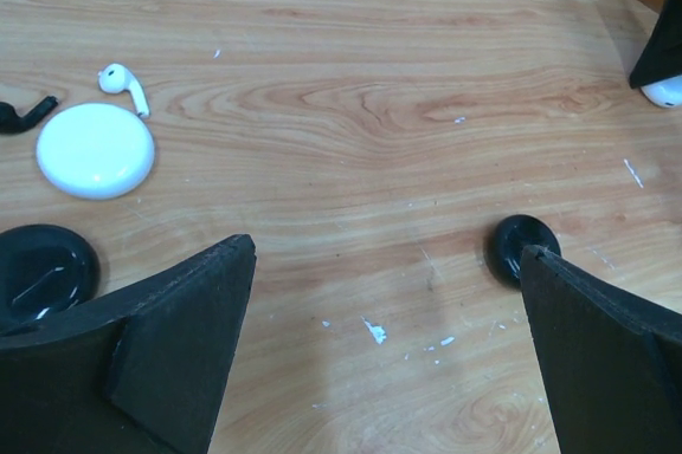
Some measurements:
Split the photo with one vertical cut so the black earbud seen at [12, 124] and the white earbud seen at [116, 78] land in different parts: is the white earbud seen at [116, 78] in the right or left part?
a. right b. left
a.
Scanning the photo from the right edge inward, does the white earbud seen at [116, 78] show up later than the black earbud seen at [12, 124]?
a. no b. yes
a.
